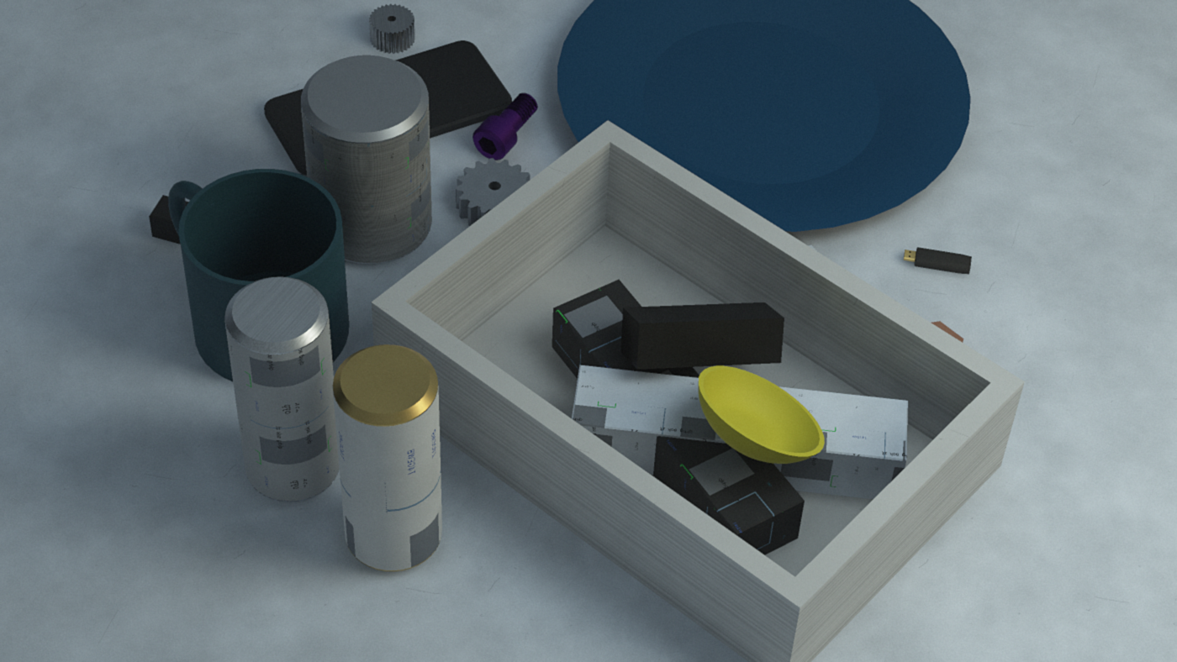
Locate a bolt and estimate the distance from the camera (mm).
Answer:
(504, 128), 1404 mm

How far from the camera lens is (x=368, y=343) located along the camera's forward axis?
1.313 meters

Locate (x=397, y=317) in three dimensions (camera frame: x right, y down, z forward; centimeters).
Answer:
(-10.5, -0.7, 122.7)

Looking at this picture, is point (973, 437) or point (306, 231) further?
point (306, 231)

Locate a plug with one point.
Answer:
(939, 260)

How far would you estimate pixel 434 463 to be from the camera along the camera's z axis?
1.155 metres

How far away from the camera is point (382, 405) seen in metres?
1.110

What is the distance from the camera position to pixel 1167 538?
48.76 inches

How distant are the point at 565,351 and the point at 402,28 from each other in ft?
0.972

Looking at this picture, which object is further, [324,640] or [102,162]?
[102,162]

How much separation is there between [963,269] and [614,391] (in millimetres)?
256

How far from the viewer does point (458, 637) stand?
118.1 cm

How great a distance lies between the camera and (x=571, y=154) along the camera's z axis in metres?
1.316

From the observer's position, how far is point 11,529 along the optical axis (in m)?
1.217

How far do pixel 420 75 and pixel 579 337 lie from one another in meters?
0.273

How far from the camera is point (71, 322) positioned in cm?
131.6

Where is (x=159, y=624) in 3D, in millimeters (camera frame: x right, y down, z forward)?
(-227, 155, 1179)

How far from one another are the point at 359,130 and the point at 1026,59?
1.594 feet

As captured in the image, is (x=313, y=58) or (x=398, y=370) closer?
(x=398, y=370)
